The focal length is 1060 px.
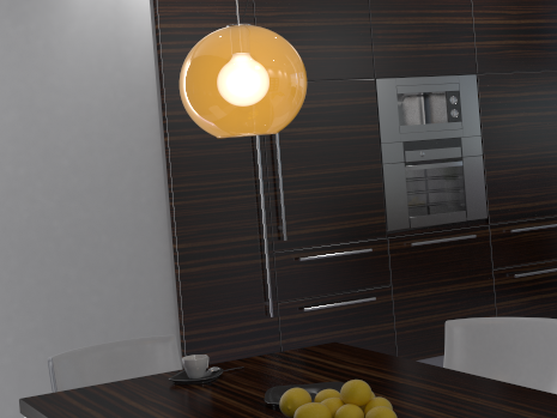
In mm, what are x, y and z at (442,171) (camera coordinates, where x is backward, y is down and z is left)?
(-6832, -241, -1061)

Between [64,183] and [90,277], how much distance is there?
53cm

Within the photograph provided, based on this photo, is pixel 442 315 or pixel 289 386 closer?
pixel 289 386

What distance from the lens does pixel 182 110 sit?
237 inches

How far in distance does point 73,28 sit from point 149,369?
2394mm

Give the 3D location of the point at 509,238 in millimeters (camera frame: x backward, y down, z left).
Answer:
(-7080, 200, -1549)

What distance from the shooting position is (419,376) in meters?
3.13

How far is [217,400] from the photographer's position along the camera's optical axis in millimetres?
3054

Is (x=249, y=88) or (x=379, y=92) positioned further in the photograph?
(x=379, y=92)

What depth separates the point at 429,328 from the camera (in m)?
6.79

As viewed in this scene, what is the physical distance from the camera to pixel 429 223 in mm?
6786

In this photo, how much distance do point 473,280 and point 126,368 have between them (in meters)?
3.40

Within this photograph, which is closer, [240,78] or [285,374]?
[240,78]

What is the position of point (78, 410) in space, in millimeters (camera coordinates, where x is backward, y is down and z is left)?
(-3089, 574, 571)

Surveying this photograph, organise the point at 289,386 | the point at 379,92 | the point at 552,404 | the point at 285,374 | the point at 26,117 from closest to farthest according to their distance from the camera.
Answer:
1. the point at 552,404
2. the point at 289,386
3. the point at 285,374
4. the point at 26,117
5. the point at 379,92

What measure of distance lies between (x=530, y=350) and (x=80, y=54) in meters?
3.12

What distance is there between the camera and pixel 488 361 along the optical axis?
389 centimetres

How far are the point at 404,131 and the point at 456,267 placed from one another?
3.17ft

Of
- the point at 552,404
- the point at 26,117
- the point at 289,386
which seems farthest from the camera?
the point at 26,117

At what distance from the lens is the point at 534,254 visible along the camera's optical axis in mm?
7176

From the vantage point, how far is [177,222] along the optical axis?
6.01m

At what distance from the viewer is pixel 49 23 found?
5737mm

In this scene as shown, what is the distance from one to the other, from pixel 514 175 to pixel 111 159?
2777mm
